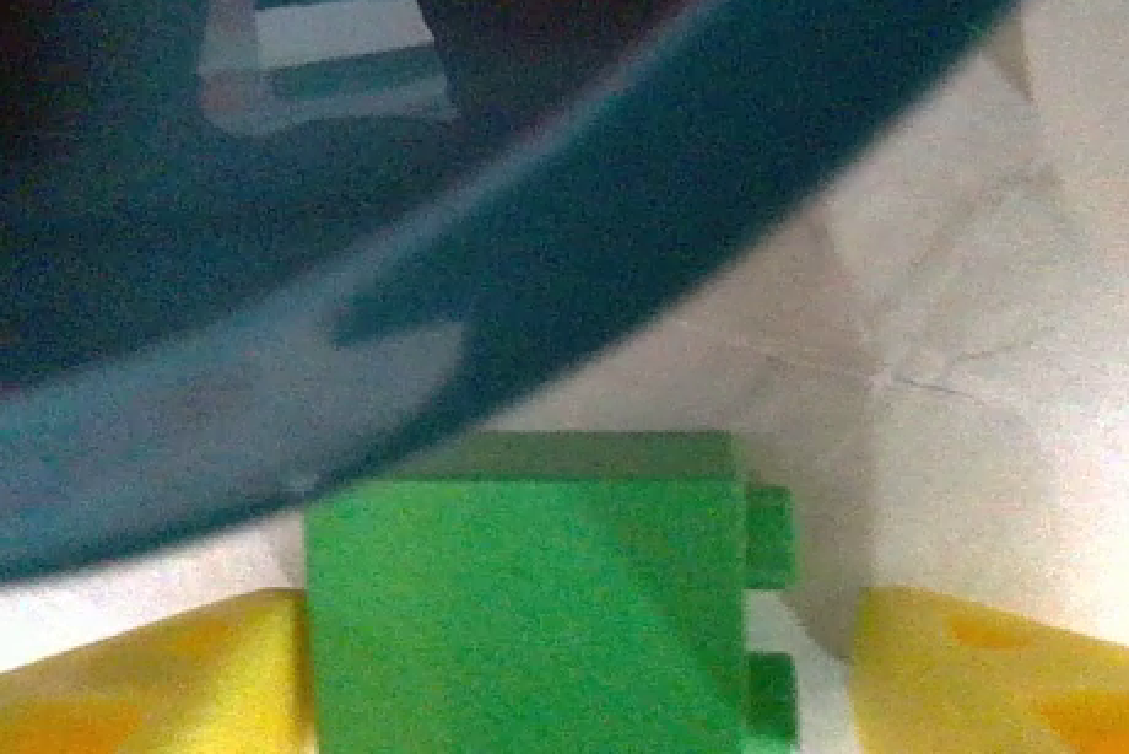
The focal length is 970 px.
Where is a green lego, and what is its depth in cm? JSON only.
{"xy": [526, 605], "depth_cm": 8.2}
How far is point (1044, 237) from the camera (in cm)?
8.9
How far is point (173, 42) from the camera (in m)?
0.09
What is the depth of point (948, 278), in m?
0.09
